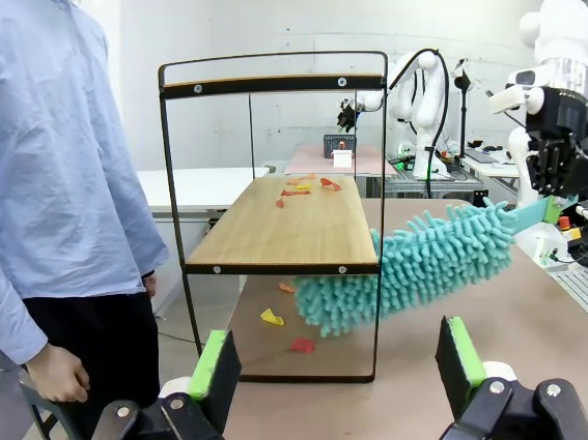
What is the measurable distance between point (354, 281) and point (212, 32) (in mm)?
3522

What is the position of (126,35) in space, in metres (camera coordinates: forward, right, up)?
(1.712, -0.910, 0.987)

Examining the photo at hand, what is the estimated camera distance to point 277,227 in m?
0.471

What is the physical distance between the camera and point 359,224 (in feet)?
1.546

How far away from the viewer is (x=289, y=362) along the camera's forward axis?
461 mm

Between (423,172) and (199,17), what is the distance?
2298mm

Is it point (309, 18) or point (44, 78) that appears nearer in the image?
point (44, 78)

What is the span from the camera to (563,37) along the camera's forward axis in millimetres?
388

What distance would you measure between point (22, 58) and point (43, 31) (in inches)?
2.76

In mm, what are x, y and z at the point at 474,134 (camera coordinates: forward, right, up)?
(3475, 1840, 885)

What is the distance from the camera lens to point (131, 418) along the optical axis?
8.6 cm

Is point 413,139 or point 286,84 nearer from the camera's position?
point 286,84

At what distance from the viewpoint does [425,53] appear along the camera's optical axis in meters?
1.806

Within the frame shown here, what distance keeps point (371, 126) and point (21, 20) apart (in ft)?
10.100

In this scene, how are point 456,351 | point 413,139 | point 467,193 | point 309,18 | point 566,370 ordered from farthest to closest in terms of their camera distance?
1. point 309,18
2. point 413,139
3. point 467,193
4. point 566,370
5. point 456,351

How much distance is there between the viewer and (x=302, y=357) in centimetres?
46.8

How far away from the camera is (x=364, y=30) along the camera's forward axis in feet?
10.671

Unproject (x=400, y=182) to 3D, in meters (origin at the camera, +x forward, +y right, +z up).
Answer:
(2.039, 0.596, 0.209)

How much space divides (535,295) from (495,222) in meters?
0.285

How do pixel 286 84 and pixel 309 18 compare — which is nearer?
pixel 286 84

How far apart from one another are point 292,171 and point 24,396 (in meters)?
1.689

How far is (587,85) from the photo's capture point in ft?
1.266

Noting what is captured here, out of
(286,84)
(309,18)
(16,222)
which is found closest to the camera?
(286,84)
